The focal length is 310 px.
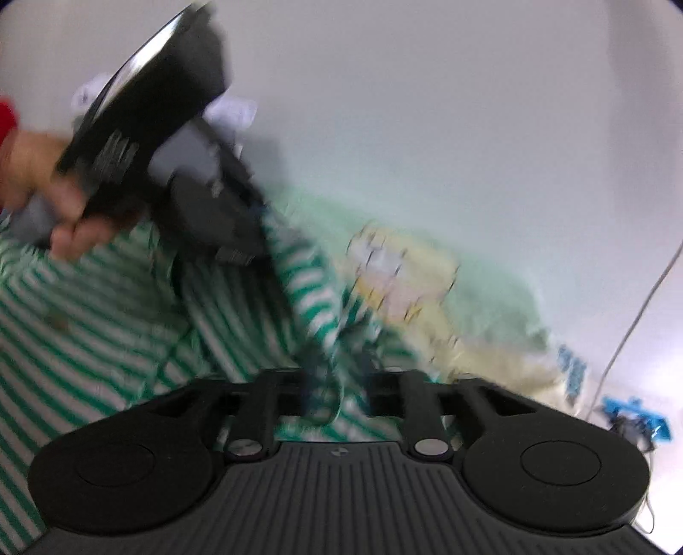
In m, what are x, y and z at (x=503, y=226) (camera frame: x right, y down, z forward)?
(0.263, -0.087, 0.472)

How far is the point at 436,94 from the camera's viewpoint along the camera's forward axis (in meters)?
0.400

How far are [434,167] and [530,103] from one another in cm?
19.1

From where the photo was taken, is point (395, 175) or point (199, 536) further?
point (395, 175)

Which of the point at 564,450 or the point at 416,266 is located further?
the point at 416,266

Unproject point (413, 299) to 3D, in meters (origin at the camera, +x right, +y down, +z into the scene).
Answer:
(0.078, 0.021, 0.343)

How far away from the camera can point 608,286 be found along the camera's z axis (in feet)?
1.453

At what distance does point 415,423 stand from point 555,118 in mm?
501

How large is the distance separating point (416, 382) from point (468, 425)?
2.5cm

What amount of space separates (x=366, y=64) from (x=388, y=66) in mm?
34

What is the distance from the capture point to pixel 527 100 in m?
0.358

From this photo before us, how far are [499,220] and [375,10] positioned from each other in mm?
390

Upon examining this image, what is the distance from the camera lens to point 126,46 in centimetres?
43.6

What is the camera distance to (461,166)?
448 millimetres

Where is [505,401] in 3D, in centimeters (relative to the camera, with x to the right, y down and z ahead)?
(4.4, 3.3, 7.3)

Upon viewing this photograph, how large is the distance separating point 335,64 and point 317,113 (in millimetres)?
87

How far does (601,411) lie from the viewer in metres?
0.390

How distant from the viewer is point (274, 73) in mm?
439

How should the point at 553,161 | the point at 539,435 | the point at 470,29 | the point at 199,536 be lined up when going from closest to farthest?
the point at 199,536 → the point at 539,435 → the point at 470,29 → the point at 553,161

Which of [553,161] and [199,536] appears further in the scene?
[553,161]

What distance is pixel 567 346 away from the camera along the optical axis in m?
0.510

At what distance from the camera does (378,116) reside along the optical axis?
444 mm

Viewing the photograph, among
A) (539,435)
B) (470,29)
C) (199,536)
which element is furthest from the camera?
(470,29)
